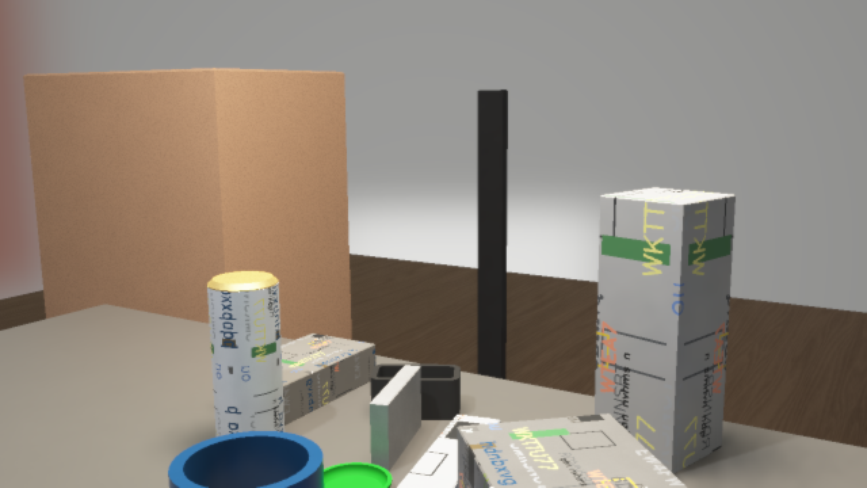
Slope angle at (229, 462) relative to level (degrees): 90
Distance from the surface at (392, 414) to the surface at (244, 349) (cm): 12.0
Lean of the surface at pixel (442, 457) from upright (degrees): 90
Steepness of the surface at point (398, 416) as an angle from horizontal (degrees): 90
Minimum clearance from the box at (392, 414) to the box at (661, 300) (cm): 14.1
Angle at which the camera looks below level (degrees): 10
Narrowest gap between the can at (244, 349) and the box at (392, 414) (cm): 8.2
